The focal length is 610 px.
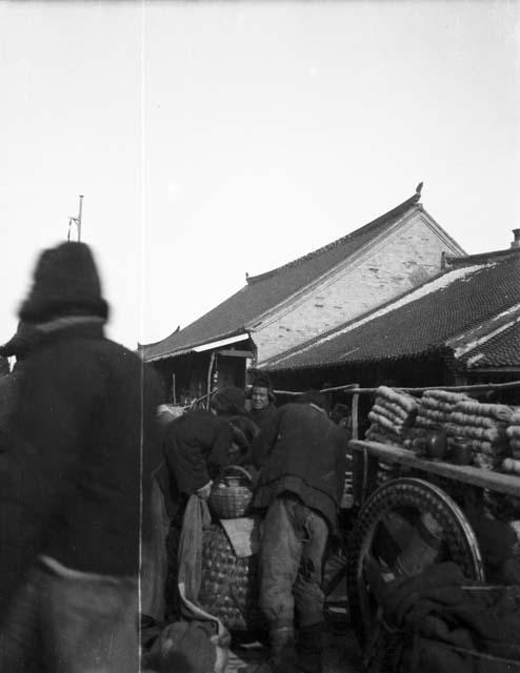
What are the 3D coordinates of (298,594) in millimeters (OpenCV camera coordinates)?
(265, 1784, 4180)

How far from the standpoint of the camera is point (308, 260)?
28.2 m

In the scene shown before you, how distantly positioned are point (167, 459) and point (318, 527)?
1383 mm

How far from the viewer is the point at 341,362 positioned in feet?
43.6

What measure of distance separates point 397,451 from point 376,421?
92 cm

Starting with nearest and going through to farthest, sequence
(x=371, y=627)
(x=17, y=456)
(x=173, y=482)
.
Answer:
(x=17, y=456), (x=371, y=627), (x=173, y=482)

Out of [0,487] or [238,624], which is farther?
[238,624]

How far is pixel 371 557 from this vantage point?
13.2 feet

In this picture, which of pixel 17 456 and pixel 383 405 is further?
pixel 383 405

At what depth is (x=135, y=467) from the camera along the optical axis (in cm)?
201

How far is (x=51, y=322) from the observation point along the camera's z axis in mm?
2045

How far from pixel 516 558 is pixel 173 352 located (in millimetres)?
18217

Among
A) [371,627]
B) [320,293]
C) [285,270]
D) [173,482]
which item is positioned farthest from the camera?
[285,270]

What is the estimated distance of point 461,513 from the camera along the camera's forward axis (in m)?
3.42

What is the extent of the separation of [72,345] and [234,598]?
119 inches

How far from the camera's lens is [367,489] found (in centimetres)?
499

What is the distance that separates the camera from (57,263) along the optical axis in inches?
82.6

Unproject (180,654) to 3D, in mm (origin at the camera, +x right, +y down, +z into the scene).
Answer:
(-492, 1972, 3750)

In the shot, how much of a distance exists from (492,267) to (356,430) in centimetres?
1239

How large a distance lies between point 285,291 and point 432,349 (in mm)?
13126

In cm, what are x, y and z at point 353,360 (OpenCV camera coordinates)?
(198, 50, 1288)

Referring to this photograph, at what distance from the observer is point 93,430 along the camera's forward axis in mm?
1932

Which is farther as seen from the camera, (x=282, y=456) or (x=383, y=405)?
(x=383, y=405)
